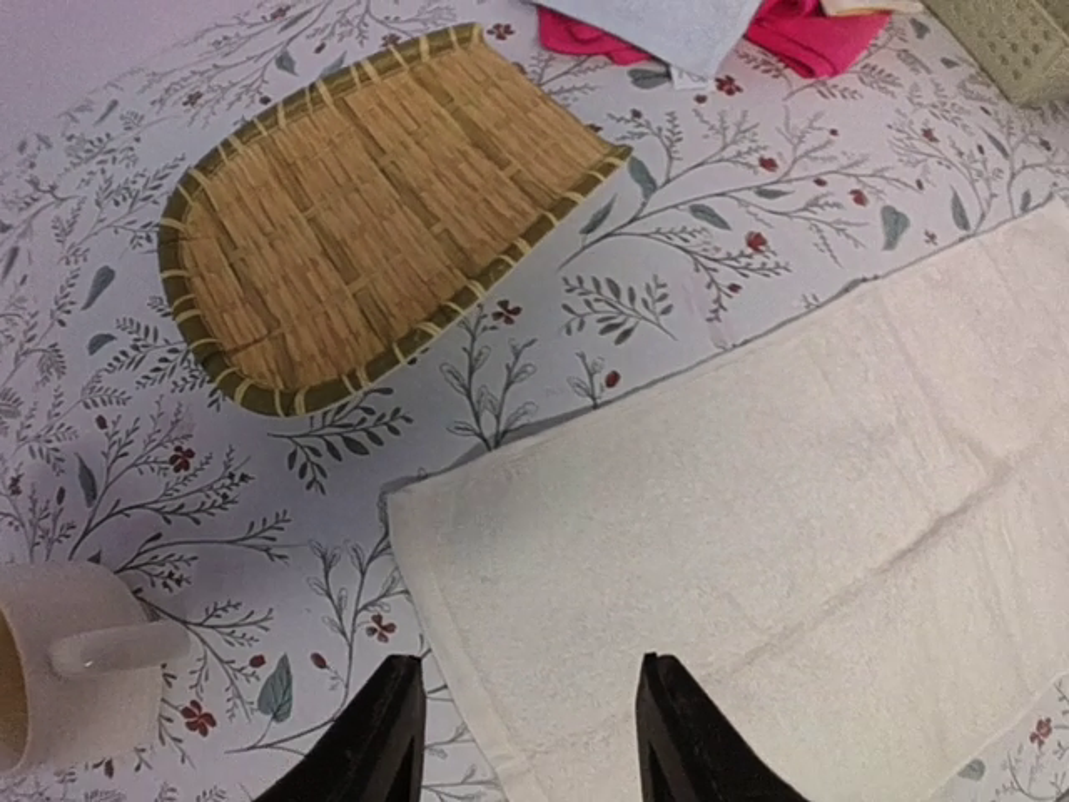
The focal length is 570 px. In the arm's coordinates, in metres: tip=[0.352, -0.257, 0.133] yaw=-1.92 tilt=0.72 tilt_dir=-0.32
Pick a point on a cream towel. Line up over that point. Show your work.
Cream towel: at (825, 517)
Going straight down, the gripper lands at: (540, 609)
Error right in the image ≈ 0.125 m
Error up in the image ≈ 0.033 m
Image right, in the arm's axes = (cos(yaw), sin(yaw)) = (cos(-1.92), sin(-1.92)) = (-0.342, -0.940)
Image up, in the arm's axes = (-sin(yaw), cos(yaw)) = (0.940, -0.342)
Move = error right × image right + error up × image up = 0.125 × (-0.342, -0.940) + 0.033 × (0.940, -0.342) = (-0.012, -0.129) m
Goal = tip + move = (0.352, -0.257) + (-0.012, -0.129) = (0.340, -0.386) m
Length of the move = √((-0.012)² + (-0.129)²) = 0.130 m
Lined up to begin with (within 0.02 m)? 0.130 ≥ 0.02, so no
